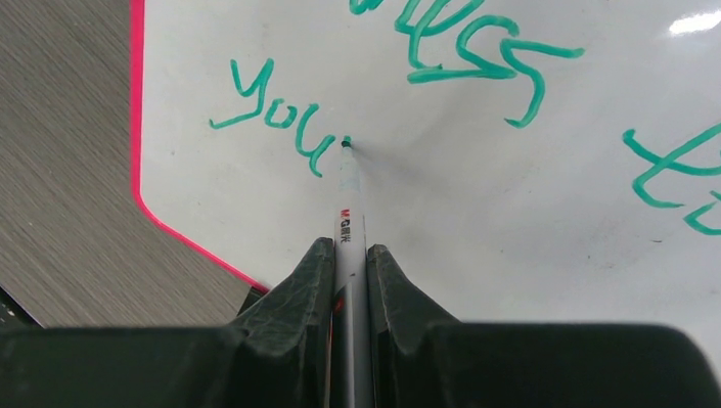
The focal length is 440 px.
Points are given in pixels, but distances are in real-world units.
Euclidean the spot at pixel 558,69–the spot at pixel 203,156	16.7 centimetres
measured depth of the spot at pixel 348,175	16.4 centimetres
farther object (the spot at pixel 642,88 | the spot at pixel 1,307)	the spot at pixel 1,307
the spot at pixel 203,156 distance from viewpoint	22.3 centimetres
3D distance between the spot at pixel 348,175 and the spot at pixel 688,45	10.8 centimetres
